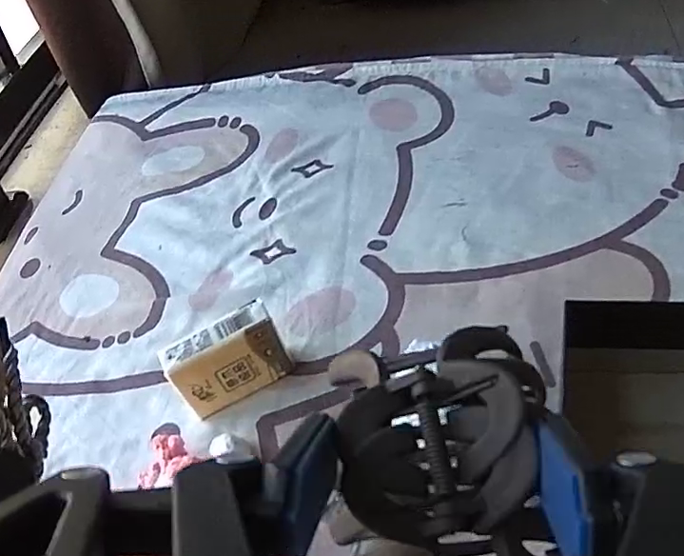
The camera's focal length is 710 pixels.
The z-distance from the camera to point (671, 423) is 375 mm.
The depth of point (675, 247) is 463 mm.
Depth-wise, of point (433, 196) and point (20, 20), the nearer is point (433, 196).
The vector from point (20, 20) to point (643, 163) has a length of 764 mm.
The z-distance from the camera to point (663, 18) is 972 mm.
